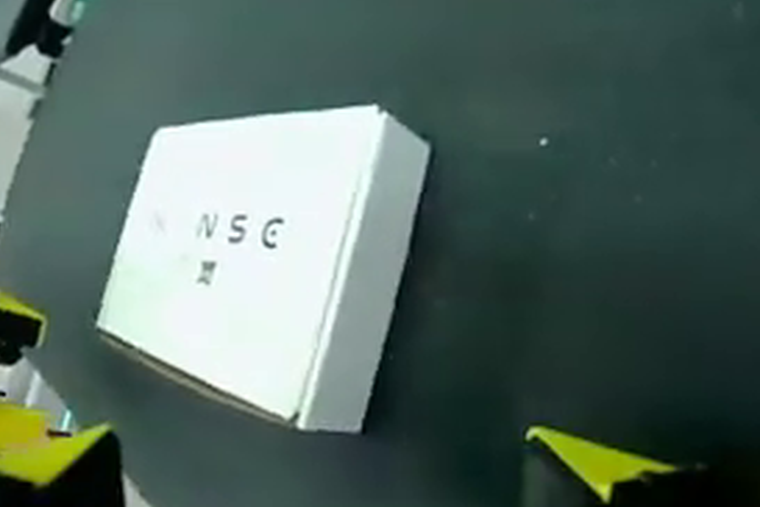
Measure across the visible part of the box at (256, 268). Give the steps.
Physical size ≈ 14.7 cm
Endpoints: (224, 392), (298, 112)
Apparent size = √((298 − 224)² + (392 − 112)²) = 290 px
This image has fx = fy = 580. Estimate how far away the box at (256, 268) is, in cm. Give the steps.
Depth = focal length × physical size ÷ apparent size = 580 × 14.7 ÷ 290 = 29.4 cm
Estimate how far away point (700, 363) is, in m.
0.172
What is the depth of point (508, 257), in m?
0.240
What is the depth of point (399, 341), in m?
0.265
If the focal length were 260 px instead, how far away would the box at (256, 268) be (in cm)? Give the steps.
Depth = focal length × physical size ÷ apparent size = 260 × 14.7 ÷ 290 = 13.2 cm
